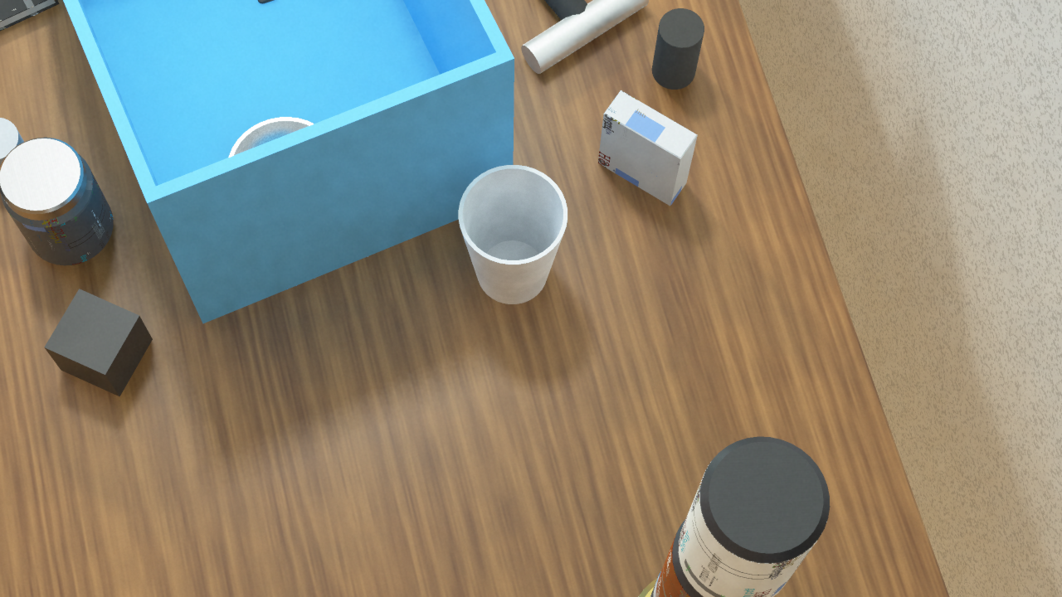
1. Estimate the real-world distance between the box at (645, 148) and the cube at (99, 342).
Approximately 0.43m.
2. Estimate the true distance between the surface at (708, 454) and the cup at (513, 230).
Approximately 0.23m.
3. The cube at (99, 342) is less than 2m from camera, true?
Yes.
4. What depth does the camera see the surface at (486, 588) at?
Approximately 1.23m.
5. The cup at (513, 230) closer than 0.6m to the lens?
No.
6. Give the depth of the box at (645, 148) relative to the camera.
Approximately 1.29m.
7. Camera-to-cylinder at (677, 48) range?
Approximately 1.32m.
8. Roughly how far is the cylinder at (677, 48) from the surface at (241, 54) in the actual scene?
Approximately 0.35m.
